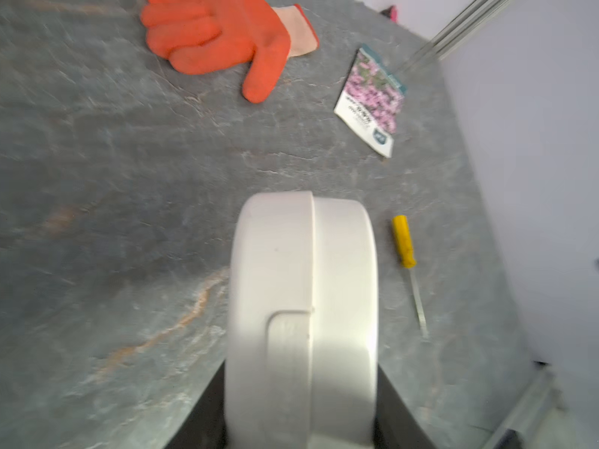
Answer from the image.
Is the surface at <407, 292> farther from the camera than the surface at <358, 418>? Return a boolean. Answer: true
Please give distance of the surface at <207, 165> from the surface at <358, 418>. (in centimeters) Round it. Say it as you would aloud. Answer: twenty-three centimetres
What is the depth value of the surface at <505, 240>, in centimeters? Round it. Say it as you would aloud. Answer: fifty-four centimetres
Is the surface at <30, 265> farther from the camera than the surface at <207, 165>? Return a boolean. Answer: false
So which is further, the surface at <167, 132> or the surface at <130, 370>? Answer: the surface at <167, 132>
What distance is there between the surface at <130, 370> and the surface at <505, 240>, in centimeters? Round it. Say it as you would aloud. Answer: sixty-seven centimetres
